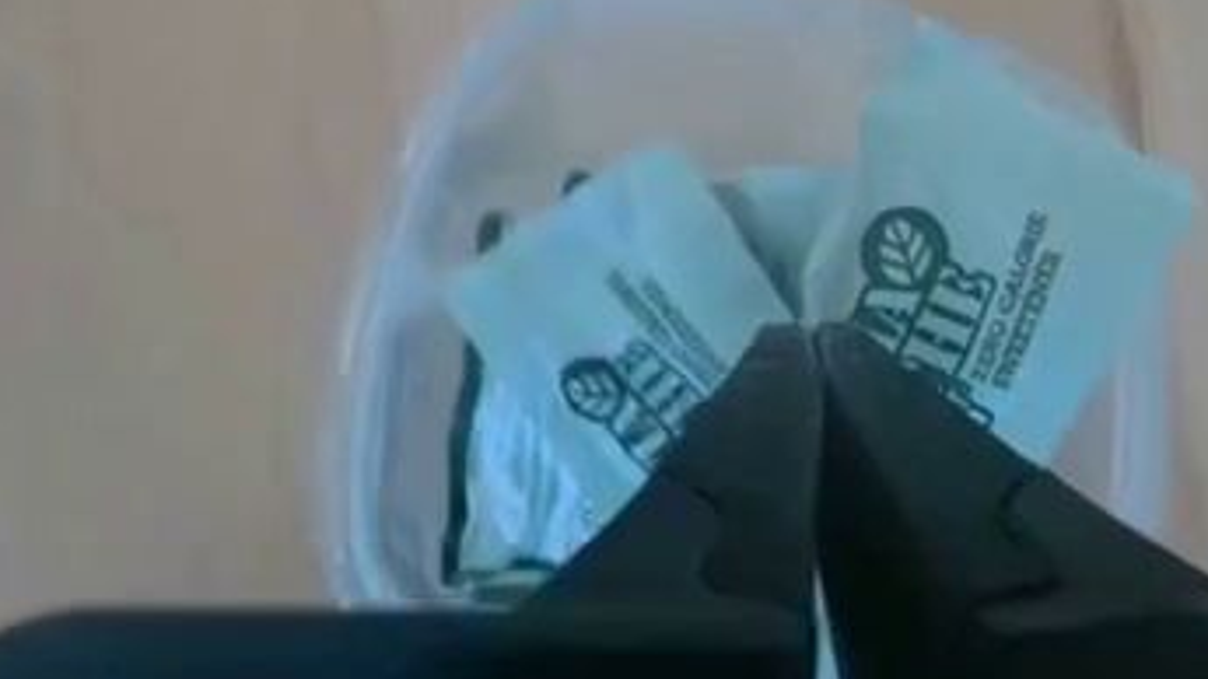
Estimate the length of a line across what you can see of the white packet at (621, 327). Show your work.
Physical size ≈ 3.2 cm
Opposite edges: (522, 402), (741, 238)
Size in pixels = √((741 - 522)² + (402 - 238)²) = 274 px
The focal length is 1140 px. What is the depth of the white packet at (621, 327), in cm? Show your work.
Distance = focal length · physical size / size in pixels = 1140 · 3.2 / 274 = 13.3 cm
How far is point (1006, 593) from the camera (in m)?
0.060
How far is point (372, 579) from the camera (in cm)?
14.2
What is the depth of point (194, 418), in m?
0.157
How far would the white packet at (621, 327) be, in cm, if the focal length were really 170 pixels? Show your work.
Distance = focal length · physical size / size in pixels = 170 · 3.2 / 274 = 2.0 cm
